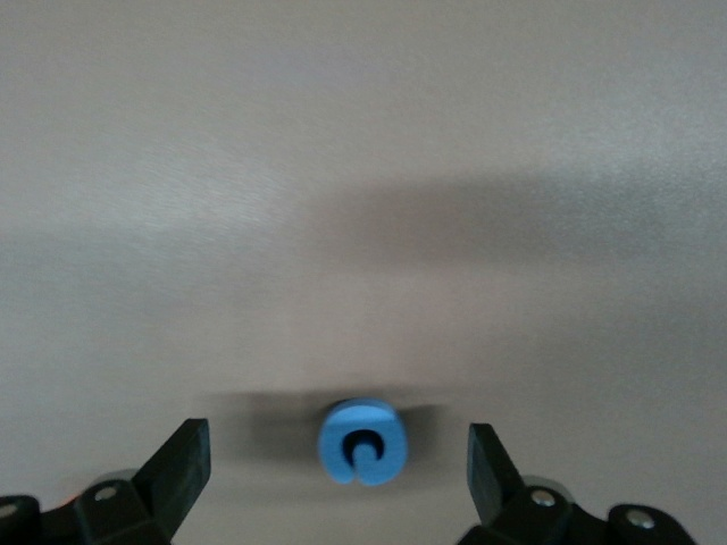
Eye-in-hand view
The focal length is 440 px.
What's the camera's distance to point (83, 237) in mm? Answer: I'd say 163 millimeters.
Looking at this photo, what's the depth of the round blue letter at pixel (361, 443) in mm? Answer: I'd estimate 163 millimeters.
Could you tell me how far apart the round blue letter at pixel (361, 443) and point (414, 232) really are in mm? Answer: I get 80 millimeters.
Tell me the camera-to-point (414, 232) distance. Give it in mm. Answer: Approximately 158 millimeters.
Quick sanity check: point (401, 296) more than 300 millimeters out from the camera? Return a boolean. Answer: false
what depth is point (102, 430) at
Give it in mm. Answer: That's 174 millimeters.
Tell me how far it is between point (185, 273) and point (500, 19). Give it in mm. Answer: About 142 millimeters, straight-line.
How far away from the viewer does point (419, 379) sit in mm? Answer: Its depth is about 166 millimeters.
